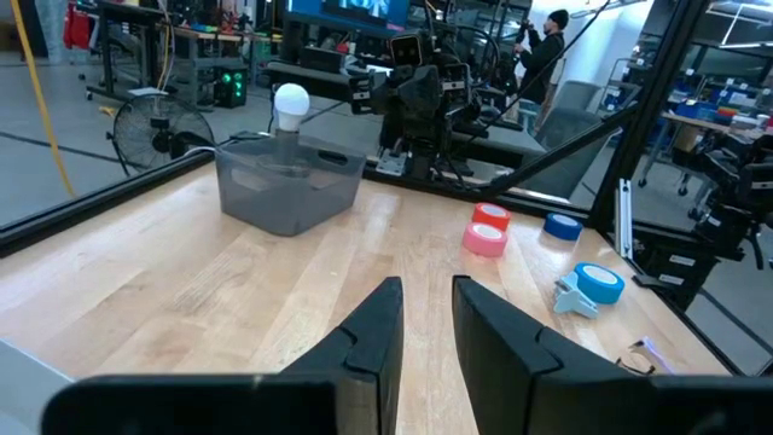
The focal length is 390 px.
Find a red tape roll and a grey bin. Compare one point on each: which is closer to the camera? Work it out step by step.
Red tape roll: at (489, 215), depth ≈ 63.5 cm
Grey bin: at (283, 177), depth ≈ 45.0 cm
Depths: 45.0 < 63.5
Closer to the camera: grey bin
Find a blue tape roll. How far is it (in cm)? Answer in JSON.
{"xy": [599, 283], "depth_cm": 48.5}
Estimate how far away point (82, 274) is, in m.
0.352
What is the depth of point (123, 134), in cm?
231.7
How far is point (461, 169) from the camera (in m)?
0.824
